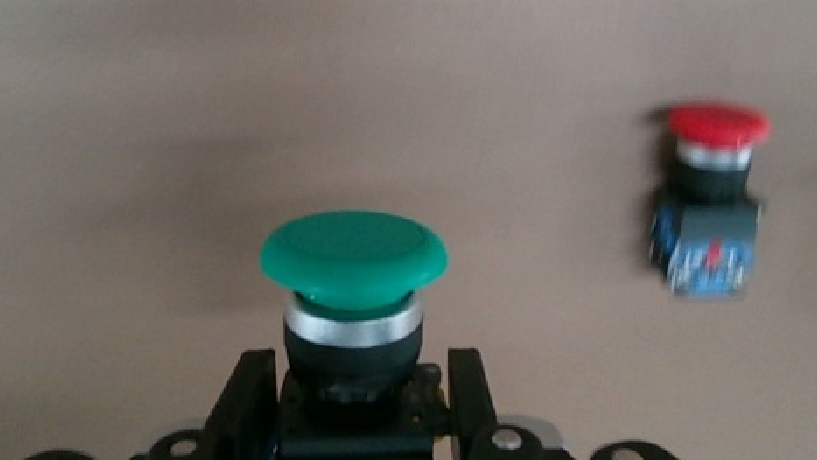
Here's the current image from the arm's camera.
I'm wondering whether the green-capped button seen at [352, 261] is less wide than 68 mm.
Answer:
yes
